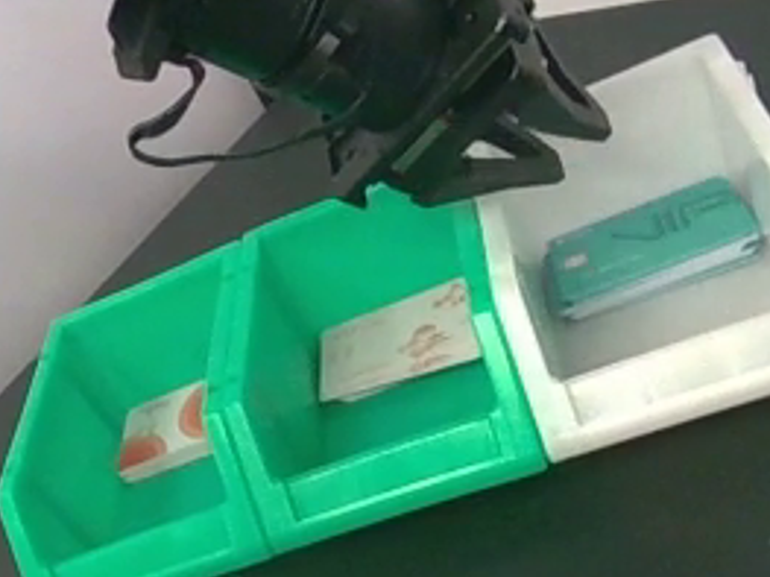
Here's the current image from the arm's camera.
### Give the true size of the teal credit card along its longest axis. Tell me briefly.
I'd guess 9.4 cm.

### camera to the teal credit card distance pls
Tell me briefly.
I'd estimate 51.8 cm.

